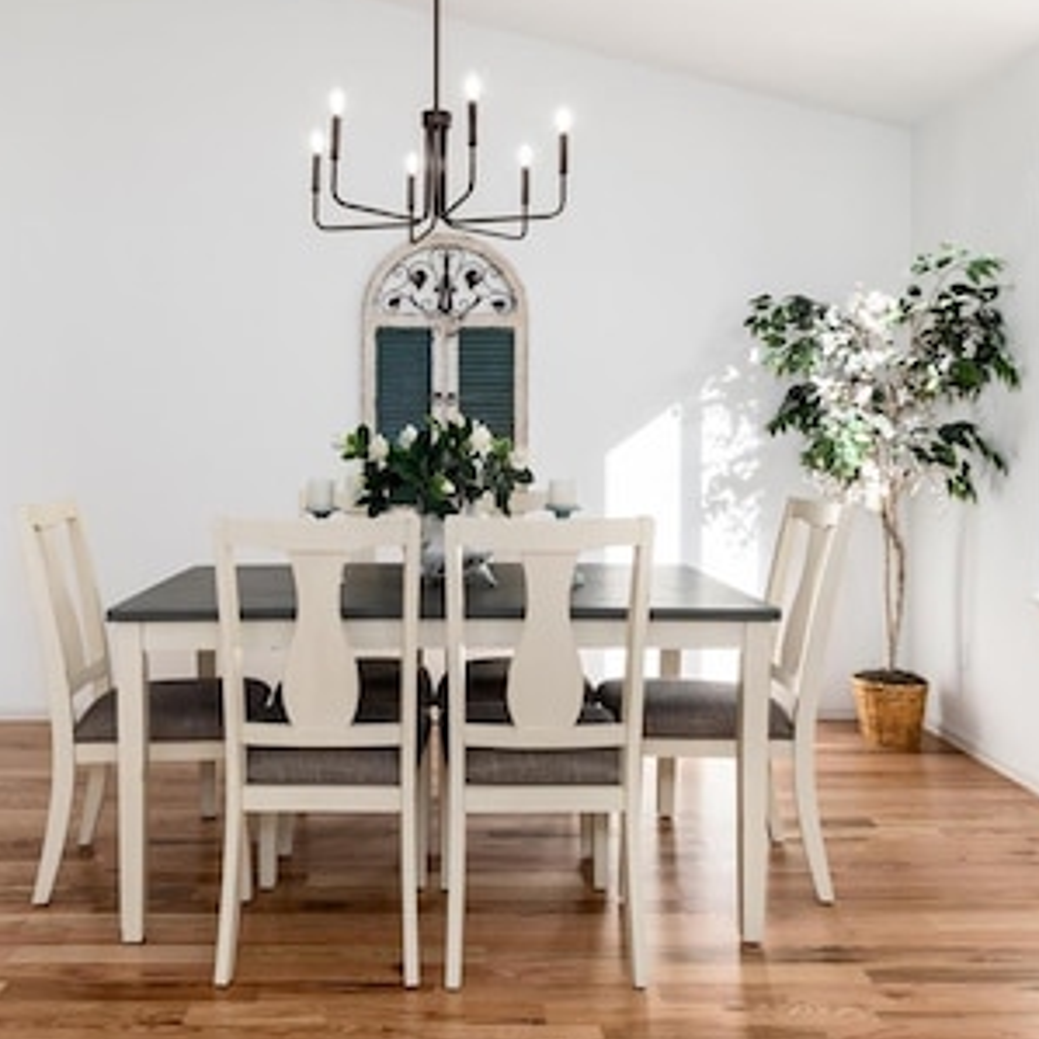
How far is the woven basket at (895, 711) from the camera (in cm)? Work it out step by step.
Edges: (891, 669), (891, 752)
Physical size ≈ 31.4 cm
Size in the image = 752 − 669 = 83 px
Focal length ≈ 1310 px
Distance from the camera = focal length × physical size / size in the image = 1310 × 31.4 / 83 = 495.6 cm
